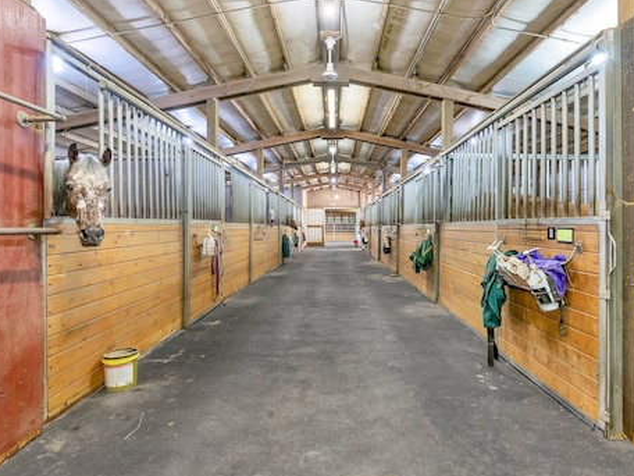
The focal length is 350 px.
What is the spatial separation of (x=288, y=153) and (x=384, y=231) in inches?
241

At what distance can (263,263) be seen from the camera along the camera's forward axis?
8.73 meters

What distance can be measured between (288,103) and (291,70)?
2048 mm

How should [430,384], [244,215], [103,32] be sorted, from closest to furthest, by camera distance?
[430,384]
[103,32]
[244,215]

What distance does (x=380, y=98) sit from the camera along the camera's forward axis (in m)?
8.05

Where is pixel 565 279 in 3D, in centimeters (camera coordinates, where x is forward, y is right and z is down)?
(209, 153, 25)

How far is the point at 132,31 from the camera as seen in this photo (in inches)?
184

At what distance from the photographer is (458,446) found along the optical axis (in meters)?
1.79

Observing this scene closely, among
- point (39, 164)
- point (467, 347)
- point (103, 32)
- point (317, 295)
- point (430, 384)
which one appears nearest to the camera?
point (39, 164)

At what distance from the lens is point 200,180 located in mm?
4771

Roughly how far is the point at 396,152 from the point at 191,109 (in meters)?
8.51

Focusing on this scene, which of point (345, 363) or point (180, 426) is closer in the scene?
point (180, 426)

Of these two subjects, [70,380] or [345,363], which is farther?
[345,363]

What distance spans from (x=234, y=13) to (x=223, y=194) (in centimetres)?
255

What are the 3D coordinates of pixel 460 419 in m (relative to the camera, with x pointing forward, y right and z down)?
(2.04, 0.84, 1.05)

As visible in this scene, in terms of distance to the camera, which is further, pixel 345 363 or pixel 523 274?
pixel 345 363

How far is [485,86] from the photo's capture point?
20.2 feet

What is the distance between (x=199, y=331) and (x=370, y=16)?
472cm

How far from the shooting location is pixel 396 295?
586 cm

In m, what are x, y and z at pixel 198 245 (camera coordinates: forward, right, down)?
(4.47, -1.45, 0.08)

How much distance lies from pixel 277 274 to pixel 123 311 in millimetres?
5928

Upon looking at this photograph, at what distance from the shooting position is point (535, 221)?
99.2 inches

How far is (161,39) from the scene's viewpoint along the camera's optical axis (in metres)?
4.99
